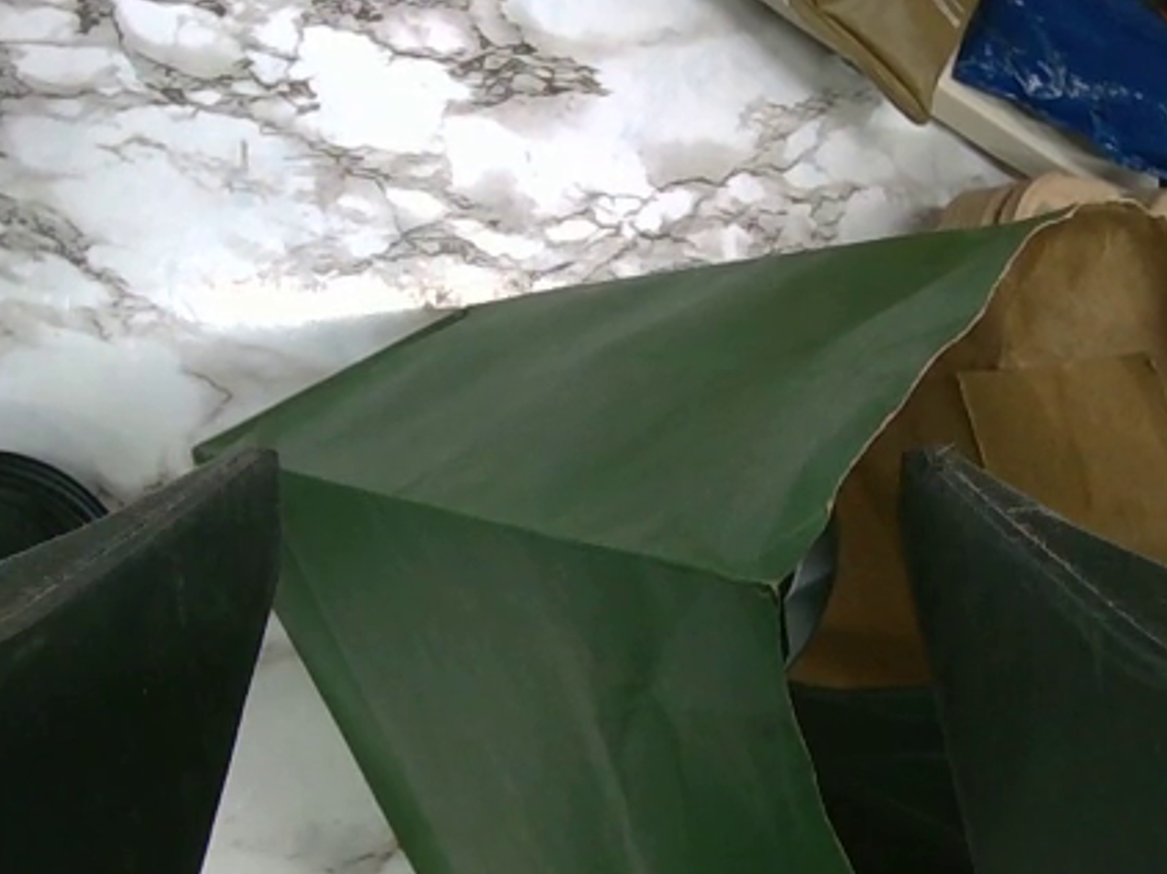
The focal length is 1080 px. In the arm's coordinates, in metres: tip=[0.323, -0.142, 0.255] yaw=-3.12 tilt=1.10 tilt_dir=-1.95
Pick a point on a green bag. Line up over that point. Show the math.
Green bag: pixel (558, 500)
Spot straight below the gripper: (161, 447)
Error right in the picture ≈ 0.010 m
Error up in the picture ≈ -0.005 m
Picture right, in the arm's axes = (cos(yaw), sin(yaw)) = (cos(-3.12), sin(-3.12)) = (-1.000, -0.022)
Picture up, in the arm's axes = (-sin(yaw), cos(yaw)) = (0.022, -1.000)
Move = error right × picture right + error up × picture up = 0.010 × (-1.000, -0.022) + (-0.005) × (0.022, -1.000) = (-0.010, 0.005) m
Goal = tip + move = (0.323, -0.142) + (-0.010, 0.005) = (0.313, -0.137) m
Length of the move = √((-0.010)² + 0.005²) = 0.011 m
Already lined up (within 0.02 m)? 0.011 < 0.02, so yes
